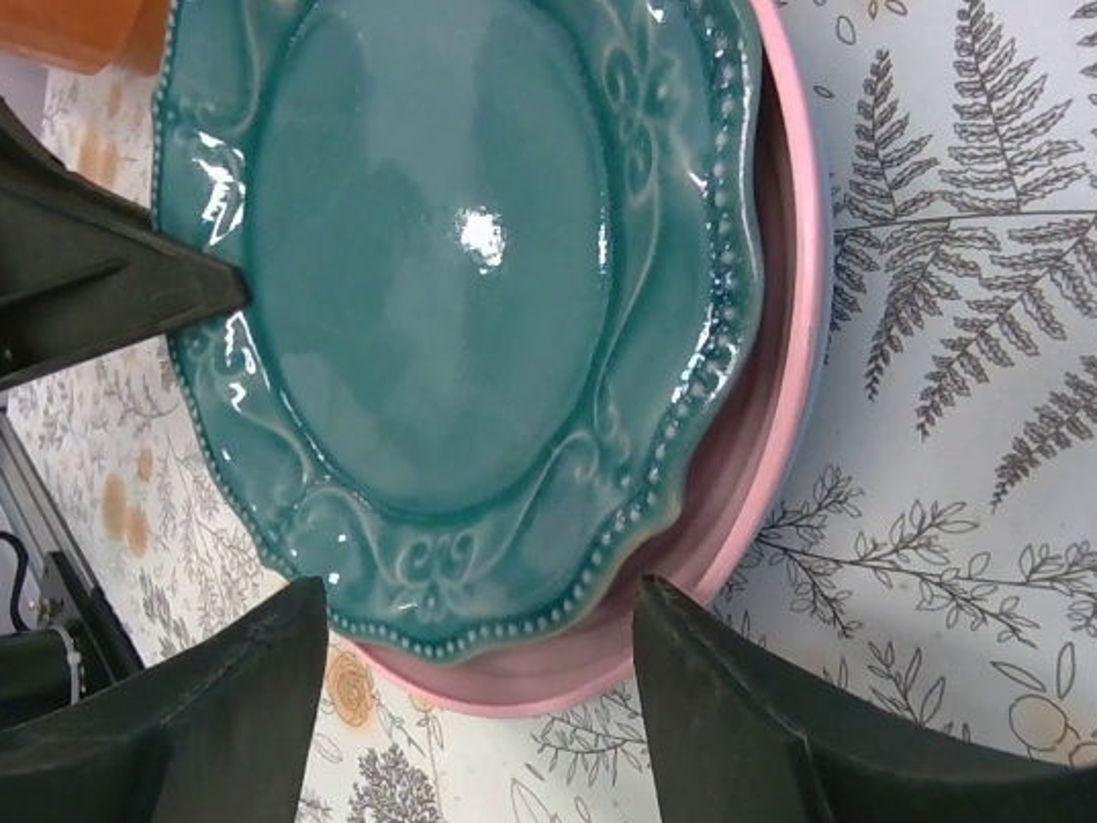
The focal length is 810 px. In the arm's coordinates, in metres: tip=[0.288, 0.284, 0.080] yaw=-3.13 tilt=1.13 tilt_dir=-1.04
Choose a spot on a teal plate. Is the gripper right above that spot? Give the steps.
Teal plate: pixel (479, 199)
Where the gripper would land: (547, 590)
Gap right in the picture: about -0.023 m
Gap up in the picture: about 0.087 m
Picture right, in the arm's axes = (cos(yaw), sin(yaw)) = (cos(-3.13), sin(-3.13)) = (-1.000, -0.012)
Picture up, in the arm's axes = (-sin(yaw), cos(yaw)) = (0.012, -1.000)
Move = gap right * picture right + gap up * picture up = -0.023 * (-1.000, -0.012) + 0.087 * (0.012, -1.000) = (0.024, -0.087) m
Target = tip + move = (0.288, 0.284) + (0.024, -0.087) = (0.312, 0.197) m
Length of the move = sqrt(0.024^2 + (-0.087)^2) = 0.090 m
Lined up (within 0.02 m)? 0.090 >= 0.02, so no
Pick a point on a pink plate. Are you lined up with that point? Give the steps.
Pink plate: pixel (738, 468)
Where the gripper would land: (547, 590)
Gap right in the picture: about 0.029 m
Gap up in the picture: about 0.024 m
Picture right, in the arm's axes = (cos(yaw), sin(yaw)) = (cos(-3.13), sin(-3.13)) = (-1.000, -0.012)
Picture up, in the arm's axes = (-sin(yaw), cos(yaw)) = (0.012, -1.000)
Move = gap right * picture right + gap up * picture up = 0.029 * (-1.000, -0.012) + 0.024 * (0.012, -1.000) = (-0.029, -0.024) m
Target = tip + move = (0.288, 0.284) + (-0.029, -0.024) = (0.259, 0.260) m
Length of the move = sqrt((-0.029)^2 + (-0.024)^2) = 0.038 m
Lined up (within 0.02 m)? 0.038 >= 0.02, so no
